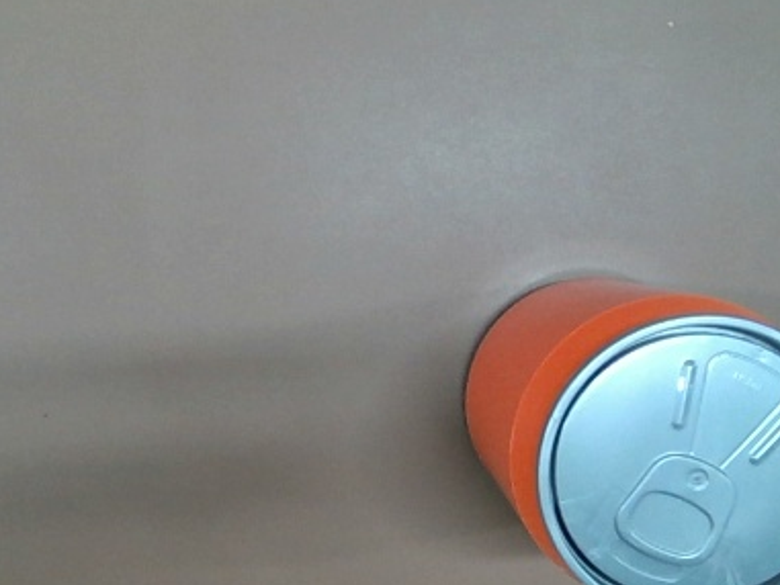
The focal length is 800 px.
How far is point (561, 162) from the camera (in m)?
0.584
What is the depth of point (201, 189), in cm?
60.2
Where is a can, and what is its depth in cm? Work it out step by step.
Position in the image: (668, 442)
Edge pixels: (571, 571), (748, 310)
Size in the image = √((748 - 571)² + (571 - 310)²) = 315 px
Real size ≈ 16.2 cm
Depth = focal length · real size / size in the image = 800 · 16.2 / 315 = 41.1 cm
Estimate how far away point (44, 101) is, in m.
0.600
